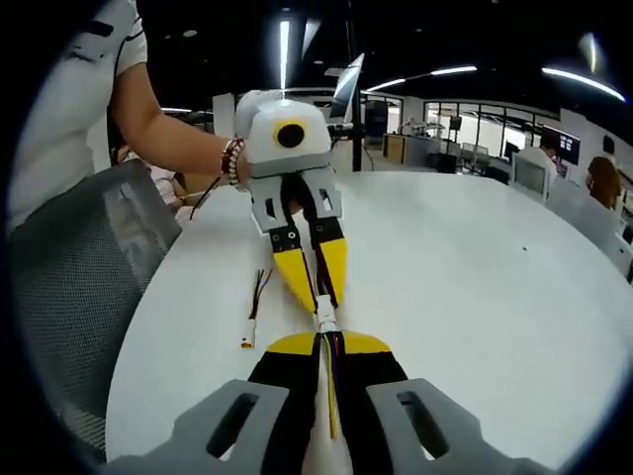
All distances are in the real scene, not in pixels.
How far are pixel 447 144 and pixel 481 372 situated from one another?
5488mm

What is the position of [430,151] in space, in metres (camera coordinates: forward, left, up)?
(4.260, -2.554, 2.166)

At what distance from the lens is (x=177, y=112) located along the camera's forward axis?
457.9 centimetres

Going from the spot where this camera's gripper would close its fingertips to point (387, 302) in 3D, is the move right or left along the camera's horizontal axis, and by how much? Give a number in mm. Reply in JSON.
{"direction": "right", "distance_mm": 48}

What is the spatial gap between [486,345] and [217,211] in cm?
47.9

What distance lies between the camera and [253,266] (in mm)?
236

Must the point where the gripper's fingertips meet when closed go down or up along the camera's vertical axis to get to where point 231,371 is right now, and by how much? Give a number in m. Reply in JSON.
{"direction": "down", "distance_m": 0.043}

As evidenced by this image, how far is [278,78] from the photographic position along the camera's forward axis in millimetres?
4552

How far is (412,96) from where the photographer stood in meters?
4.945

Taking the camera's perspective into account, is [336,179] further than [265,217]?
Yes

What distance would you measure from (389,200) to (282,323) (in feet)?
1.114

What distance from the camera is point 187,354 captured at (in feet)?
0.430

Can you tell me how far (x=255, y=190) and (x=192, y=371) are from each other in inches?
6.65

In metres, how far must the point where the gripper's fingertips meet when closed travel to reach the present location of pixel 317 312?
0.020

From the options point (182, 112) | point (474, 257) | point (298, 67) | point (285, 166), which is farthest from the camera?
point (182, 112)

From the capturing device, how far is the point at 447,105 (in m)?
4.391

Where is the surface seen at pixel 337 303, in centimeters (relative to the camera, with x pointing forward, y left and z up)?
(14.3, -0.9, -4.3)

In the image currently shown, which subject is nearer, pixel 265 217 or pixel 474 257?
pixel 265 217

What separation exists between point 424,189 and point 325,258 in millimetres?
462

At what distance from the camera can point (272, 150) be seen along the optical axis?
0.532 feet

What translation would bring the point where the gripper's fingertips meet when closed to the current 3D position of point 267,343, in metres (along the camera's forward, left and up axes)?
(0.022, 0.057, -0.026)

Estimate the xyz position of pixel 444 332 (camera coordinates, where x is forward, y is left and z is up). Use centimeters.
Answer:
(15.0, -10.5, -8.0)

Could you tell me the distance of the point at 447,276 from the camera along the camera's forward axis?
0.212 meters

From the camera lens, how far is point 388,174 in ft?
2.033

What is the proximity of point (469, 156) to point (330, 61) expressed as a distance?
13.352ft

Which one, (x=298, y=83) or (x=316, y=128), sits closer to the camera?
(x=316, y=128)

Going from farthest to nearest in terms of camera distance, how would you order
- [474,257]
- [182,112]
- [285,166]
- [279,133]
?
[182,112] → [474,257] → [285,166] → [279,133]
